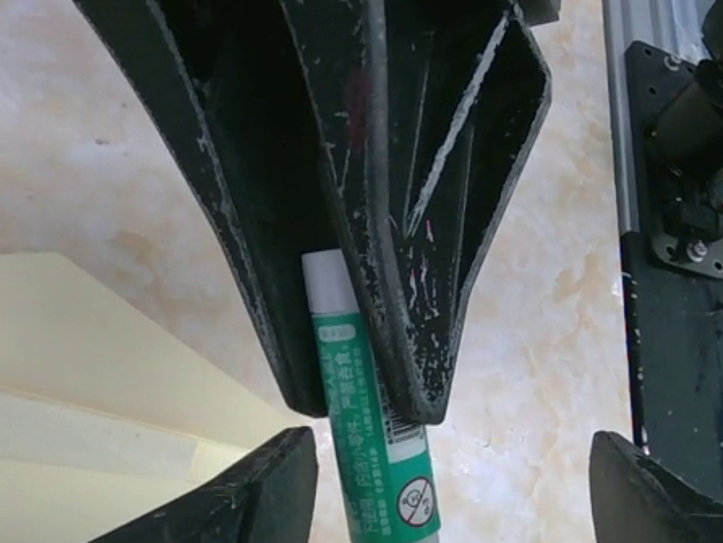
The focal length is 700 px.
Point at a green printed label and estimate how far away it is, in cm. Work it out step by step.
Position in the image: (381, 441)
Edge pixels: (332, 435), (406, 422)
Size in pixels = √((406 - 332)² + (435 - 422)²) = 75 px
True size ≈ 1.5 cm
Distance = focal length × true size / size in pixels = 700 × 1.5 / 75 = 14.0 cm
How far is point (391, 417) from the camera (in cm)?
13.5
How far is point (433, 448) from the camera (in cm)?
34.6
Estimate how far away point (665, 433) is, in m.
0.409
